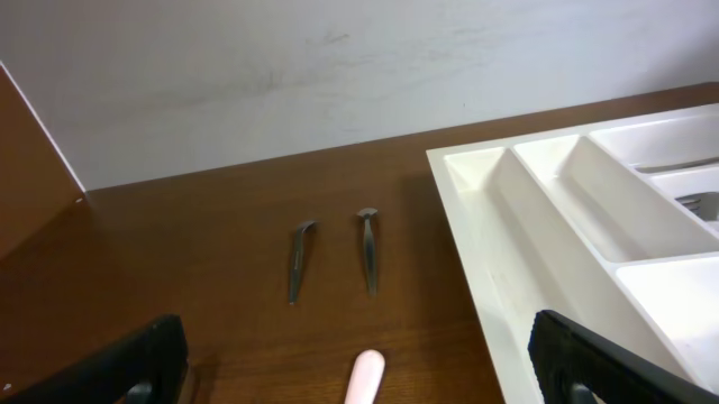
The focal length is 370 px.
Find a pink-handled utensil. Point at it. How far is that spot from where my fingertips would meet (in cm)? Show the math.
Where the fingertips would meet: pixel (357, 332), depth ≈ 9.5 cm
Pink-handled utensil: pixel (367, 370), depth ≈ 25.6 cm
Forward = object depth − fingertip depth = 25.6 − 9.5 = 16.1 cm
Right of the fingertips ≈ 0.6 cm
Down from the fingertips ≈ 8.5 cm
Straight-line distance = √(forward² + right² + down²) = √(16.1² + 0.6² + 8.5²) = 18.2 cm
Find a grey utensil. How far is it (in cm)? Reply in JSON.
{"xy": [367, 212], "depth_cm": 43.2}
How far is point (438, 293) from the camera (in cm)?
31.3
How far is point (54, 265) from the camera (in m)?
0.467
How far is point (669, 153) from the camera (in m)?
0.406
